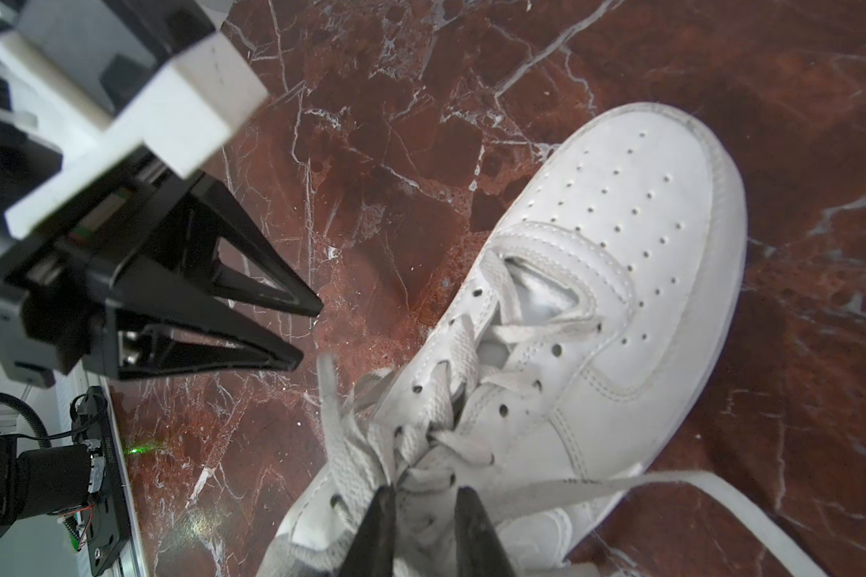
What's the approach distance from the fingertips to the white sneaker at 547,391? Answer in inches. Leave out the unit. 1.1
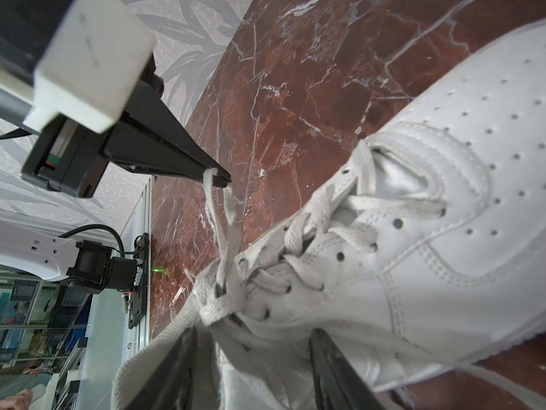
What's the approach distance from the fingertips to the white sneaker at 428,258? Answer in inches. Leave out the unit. 0.3
